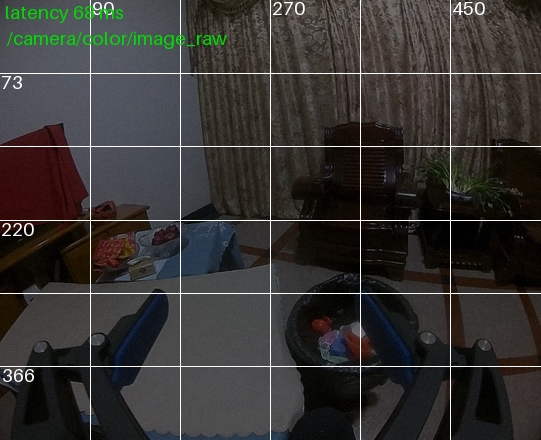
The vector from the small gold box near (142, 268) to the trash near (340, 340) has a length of 794 mm.
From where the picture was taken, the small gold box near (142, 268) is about 853 mm away.
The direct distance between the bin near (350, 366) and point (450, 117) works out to 2050 mm.
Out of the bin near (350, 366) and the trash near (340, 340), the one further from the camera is the trash.
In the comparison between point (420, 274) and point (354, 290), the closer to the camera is point (354, 290).
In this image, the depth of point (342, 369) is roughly 401 mm.
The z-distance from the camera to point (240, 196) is 2792 mm.
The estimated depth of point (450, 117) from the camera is 1397 mm.
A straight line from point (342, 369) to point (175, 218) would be 2469 mm long.
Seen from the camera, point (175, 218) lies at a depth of 2516 mm.
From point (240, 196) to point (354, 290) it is 2280 mm.
